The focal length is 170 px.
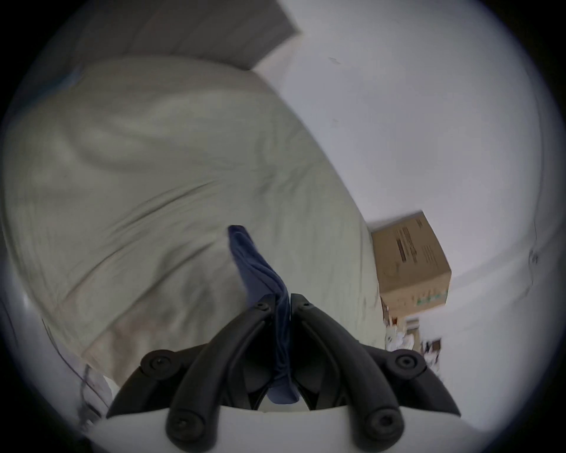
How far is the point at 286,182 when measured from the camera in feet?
1.54

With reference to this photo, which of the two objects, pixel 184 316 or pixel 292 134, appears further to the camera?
pixel 292 134

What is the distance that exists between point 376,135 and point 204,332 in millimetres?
1176

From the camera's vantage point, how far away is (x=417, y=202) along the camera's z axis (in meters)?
1.02

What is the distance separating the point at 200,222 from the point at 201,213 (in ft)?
0.06

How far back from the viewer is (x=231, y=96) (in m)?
0.43

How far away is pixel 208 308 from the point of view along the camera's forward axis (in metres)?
0.19

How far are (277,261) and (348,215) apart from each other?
2.254ft

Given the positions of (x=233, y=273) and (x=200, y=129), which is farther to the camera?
(x=200, y=129)

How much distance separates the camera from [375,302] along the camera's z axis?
778 mm

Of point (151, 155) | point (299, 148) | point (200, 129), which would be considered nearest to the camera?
point (151, 155)

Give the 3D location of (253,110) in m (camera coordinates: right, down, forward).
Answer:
(-0.105, -0.420, 0.503)

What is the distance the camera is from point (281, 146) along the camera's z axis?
0.54m

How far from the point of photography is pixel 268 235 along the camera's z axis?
0.33 meters

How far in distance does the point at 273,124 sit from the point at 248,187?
0.40 metres

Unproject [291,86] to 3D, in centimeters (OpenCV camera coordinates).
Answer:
(5.0, -83.4, 76.6)

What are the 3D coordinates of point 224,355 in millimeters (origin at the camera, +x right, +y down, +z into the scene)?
(-23, 50, 50)

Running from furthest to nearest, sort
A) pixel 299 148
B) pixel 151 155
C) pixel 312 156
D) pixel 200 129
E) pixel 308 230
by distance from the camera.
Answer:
pixel 312 156 > pixel 299 148 > pixel 308 230 > pixel 200 129 > pixel 151 155

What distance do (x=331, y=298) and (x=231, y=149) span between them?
458 mm

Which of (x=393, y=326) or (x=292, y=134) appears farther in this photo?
(x=393, y=326)

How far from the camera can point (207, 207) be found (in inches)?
9.71

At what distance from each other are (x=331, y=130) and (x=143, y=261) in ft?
3.56

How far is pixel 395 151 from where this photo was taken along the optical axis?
0.85 meters
